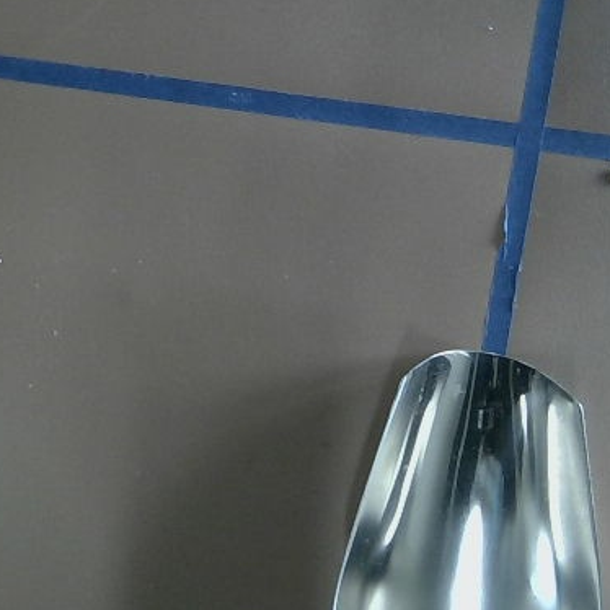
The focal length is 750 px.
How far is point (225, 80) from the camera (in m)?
0.317
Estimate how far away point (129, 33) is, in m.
0.320
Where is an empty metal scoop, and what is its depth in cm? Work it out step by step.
Position in the image: (480, 548)
Edges: (354, 521), (594, 521)
Size in pixels = 594 − 354 = 240 px
Real size ≈ 9.2 cm
Distance = focal length × real size ÷ size in pixels = 750 × 9.2 ÷ 240 = 28.7 cm
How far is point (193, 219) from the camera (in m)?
0.320
